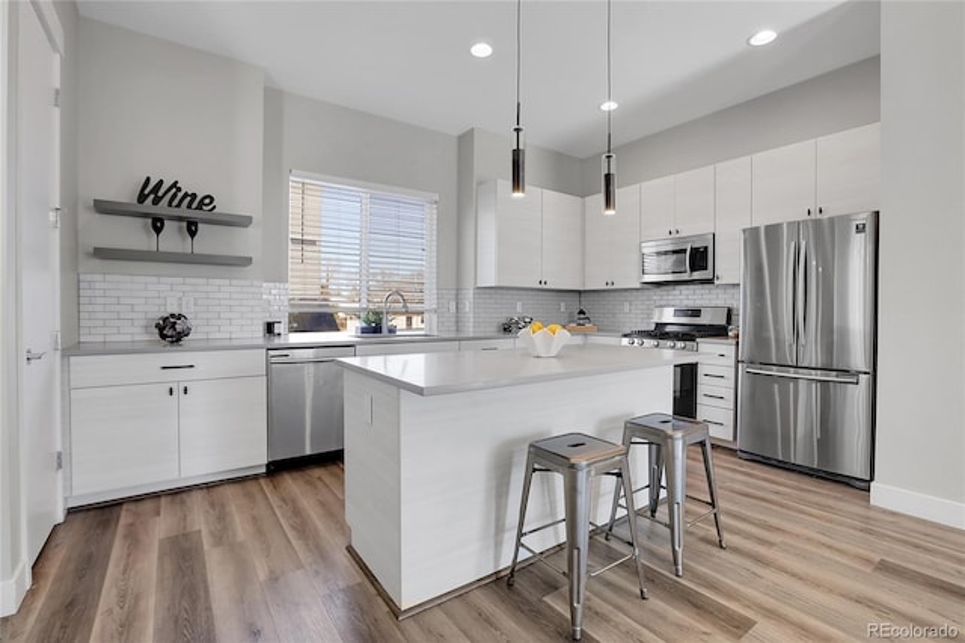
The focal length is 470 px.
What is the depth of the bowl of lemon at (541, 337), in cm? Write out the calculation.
Opposite edges: (517, 337), (570, 337)
Actual span ≈ 27.0 cm
Span in pixels = 570 - 517 = 53 px
Depth = focal length × actual span / span in pixels = 470 × 27.0 / 53 = 239.4 cm
